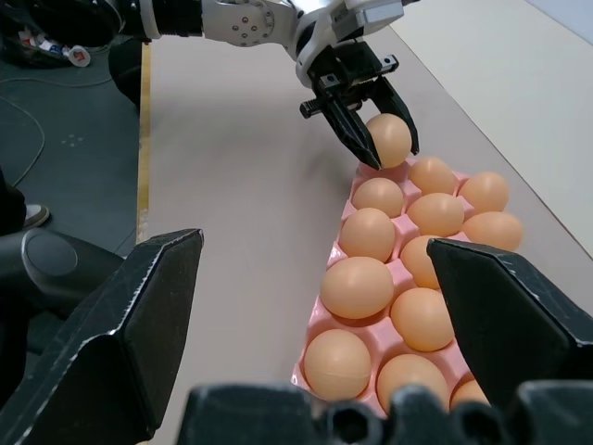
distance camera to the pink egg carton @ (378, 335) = 22.2cm.
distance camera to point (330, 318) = 22.7cm.
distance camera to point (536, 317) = 6.4cm.
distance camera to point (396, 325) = 22.8cm.
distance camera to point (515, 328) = 6.8cm.
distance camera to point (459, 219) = 28.1cm.
